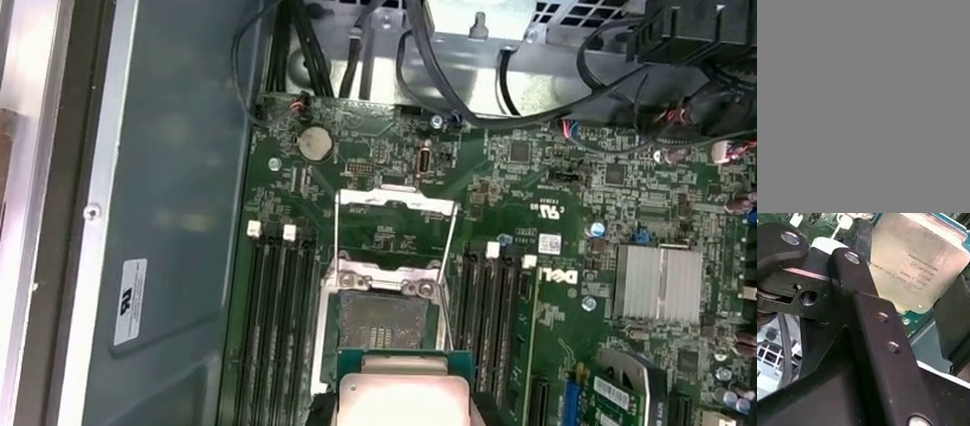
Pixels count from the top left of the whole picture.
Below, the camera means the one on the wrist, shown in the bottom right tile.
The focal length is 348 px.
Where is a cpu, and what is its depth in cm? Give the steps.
Position in the image: (921, 256)
Edge pixels: (872, 232), (952, 282)
Apparent size = √((952 - 872)² + (282 - 232)²) = 94 px
Real size ≈ 4.2 cm
Distance from the camera = focal length × real size / apparent size = 348 × 4.2 / 94 = 15.5 cm
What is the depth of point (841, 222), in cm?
27.0
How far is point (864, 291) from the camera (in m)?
0.098
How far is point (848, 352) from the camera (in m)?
0.082
